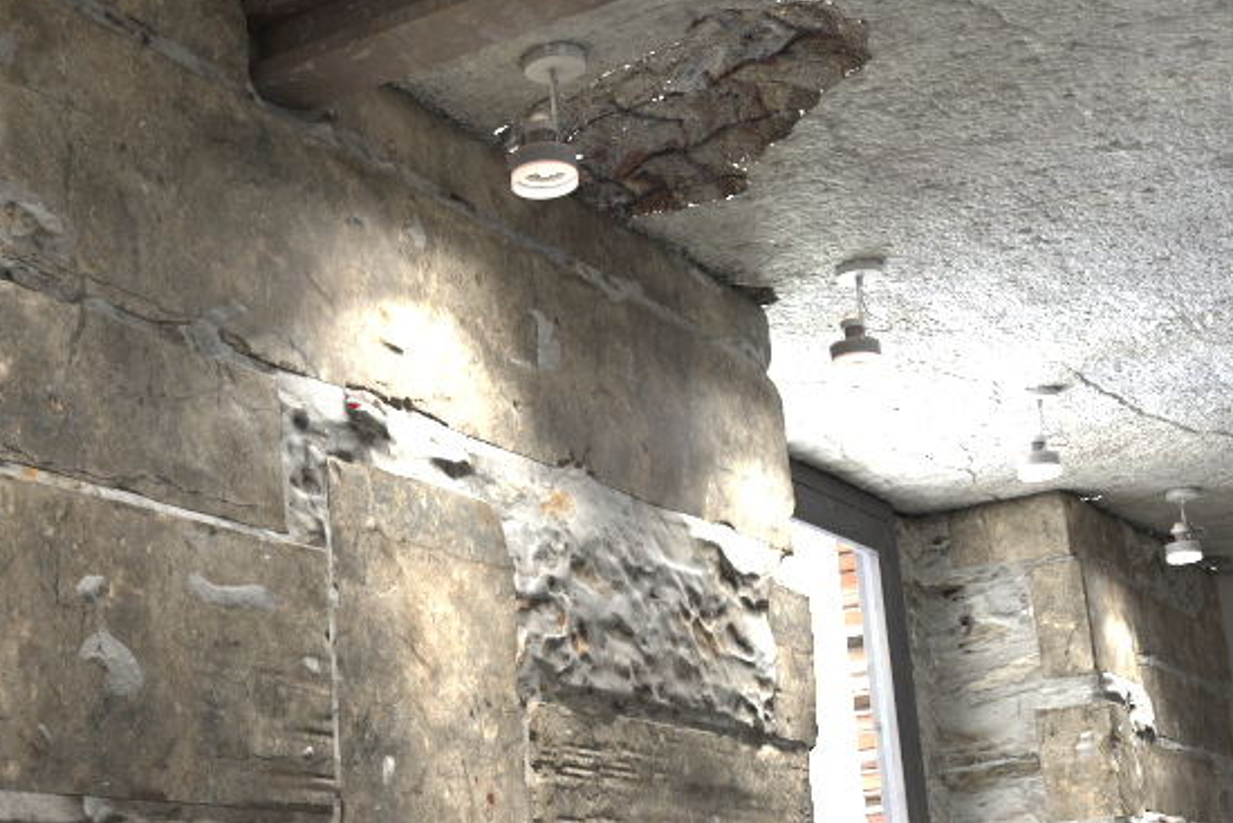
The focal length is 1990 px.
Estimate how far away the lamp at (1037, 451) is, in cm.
367.7
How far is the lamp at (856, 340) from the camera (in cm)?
298.2
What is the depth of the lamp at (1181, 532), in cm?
451.0
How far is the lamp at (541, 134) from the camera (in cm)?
225.7
